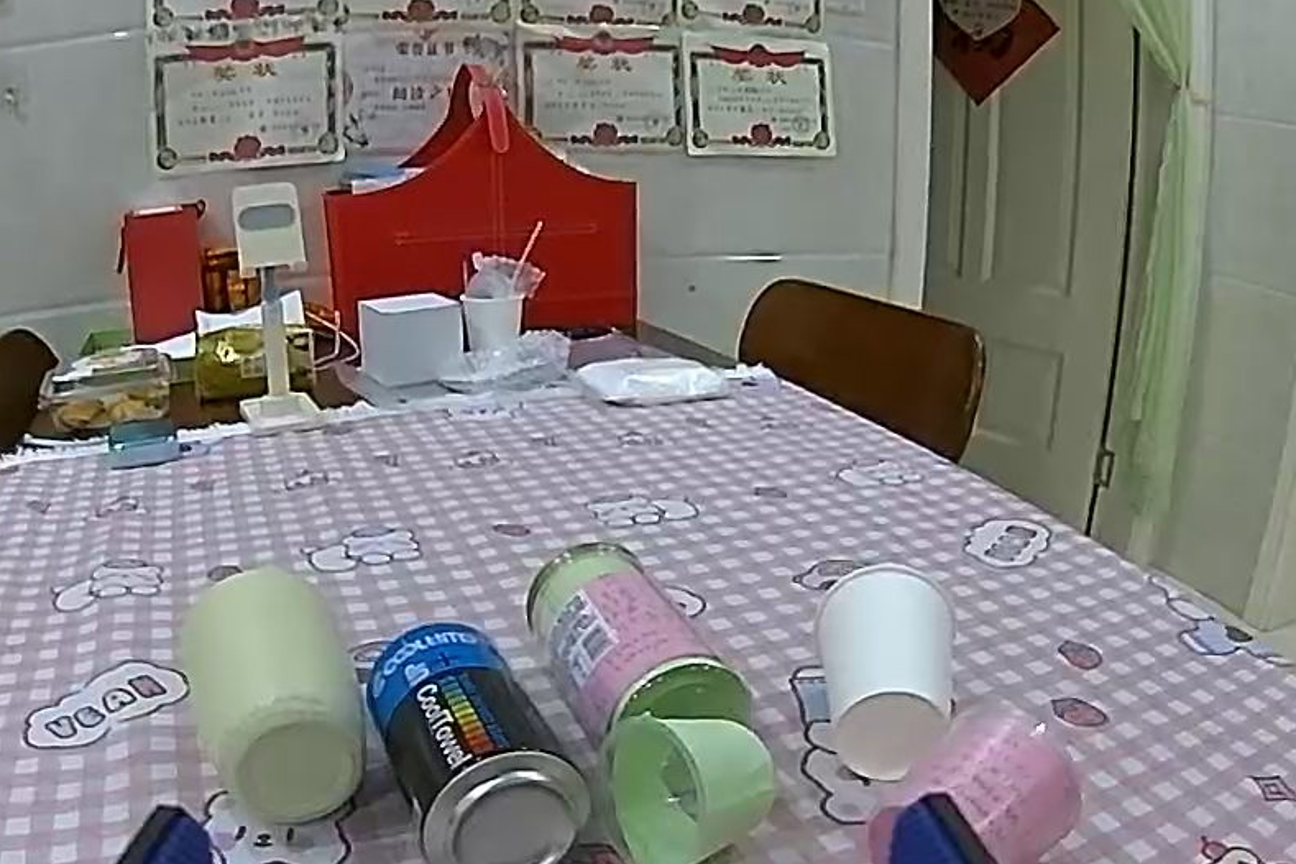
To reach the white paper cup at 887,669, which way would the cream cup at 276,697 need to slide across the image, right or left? right
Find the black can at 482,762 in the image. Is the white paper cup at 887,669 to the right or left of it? right
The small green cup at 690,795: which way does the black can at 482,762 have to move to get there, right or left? right
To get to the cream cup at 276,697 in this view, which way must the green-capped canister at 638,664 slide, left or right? left
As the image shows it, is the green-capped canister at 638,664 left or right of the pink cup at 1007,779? left
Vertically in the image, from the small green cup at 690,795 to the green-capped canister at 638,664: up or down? up
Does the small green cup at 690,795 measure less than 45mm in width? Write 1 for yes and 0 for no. 0
